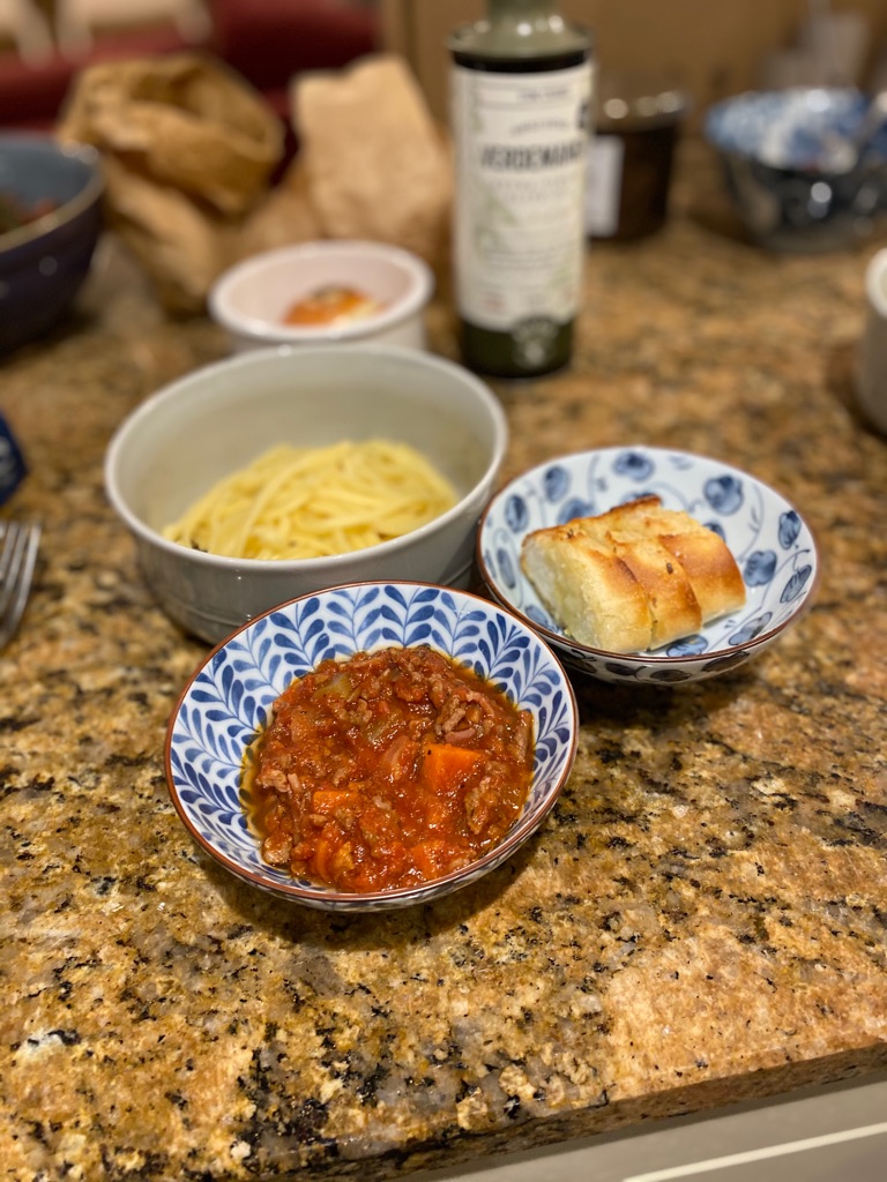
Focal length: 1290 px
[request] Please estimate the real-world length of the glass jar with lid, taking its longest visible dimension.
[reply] 10 cm.
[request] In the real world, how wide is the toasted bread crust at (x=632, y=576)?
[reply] 8 cm.
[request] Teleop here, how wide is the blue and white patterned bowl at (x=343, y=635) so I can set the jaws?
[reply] 14 cm.
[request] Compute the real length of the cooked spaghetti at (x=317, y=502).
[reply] 12 cm.
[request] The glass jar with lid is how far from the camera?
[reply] 74 cm.
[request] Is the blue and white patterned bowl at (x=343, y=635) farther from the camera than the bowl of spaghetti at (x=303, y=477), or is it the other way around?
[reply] The bowl of spaghetti.
